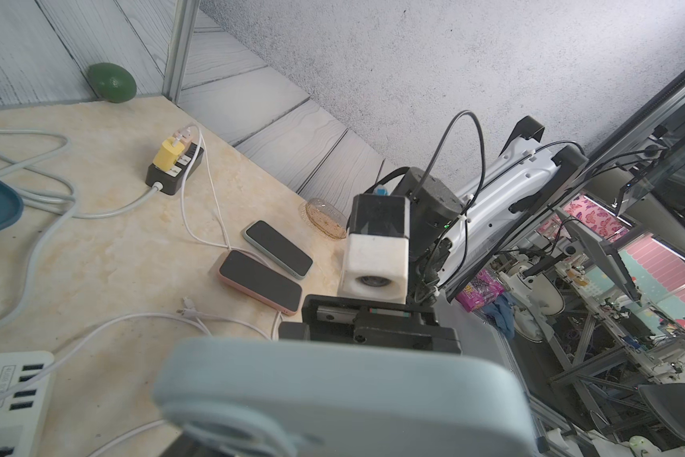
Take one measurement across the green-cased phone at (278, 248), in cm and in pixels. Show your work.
Physical span ≈ 14.2 cm
Opposite edges: (248, 226), (308, 270)
Apparent span = √((308 − 248)² + (270 − 226)²) = 74 px
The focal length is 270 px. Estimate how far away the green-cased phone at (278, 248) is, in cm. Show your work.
Depth = focal length × physical span ÷ apparent span = 270 × 14.2 ÷ 74 = 51.8 cm
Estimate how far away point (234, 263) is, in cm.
43.7
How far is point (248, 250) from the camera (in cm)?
49.4
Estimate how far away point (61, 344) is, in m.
0.271
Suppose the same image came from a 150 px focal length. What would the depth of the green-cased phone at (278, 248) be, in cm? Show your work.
Depth = focal length × physical span ÷ apparent span = 150 × 14.2 ÷ 74 = 28.8 cm
